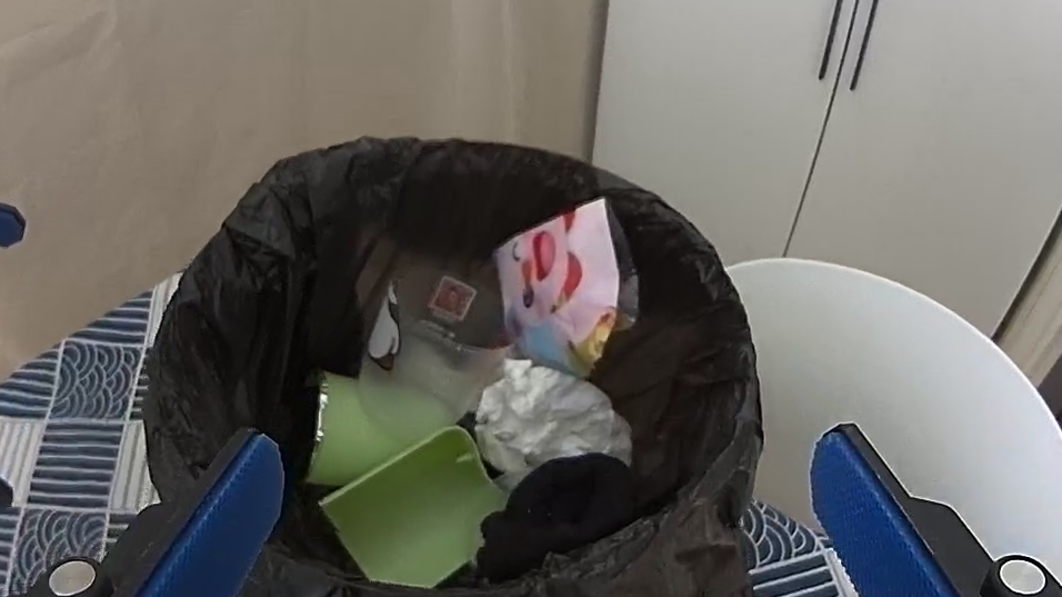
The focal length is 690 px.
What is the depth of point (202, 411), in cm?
24.0
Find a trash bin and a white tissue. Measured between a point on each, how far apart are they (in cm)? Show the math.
Trash bin: at (277, 301), depth ≈ 30.6 cm
White tissue: at (537, 411), depth ≈ 32.5 cm
Difference across the image ≈ 13.4 cm
Depth difference = 32.5 - 30.6 = 1.9 cm
Straight-line distance = √(difference across the image² + depth difference²) = √(13.4² + 1.9²) = 13.5 cm
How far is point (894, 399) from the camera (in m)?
0.46
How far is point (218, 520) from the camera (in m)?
0.09
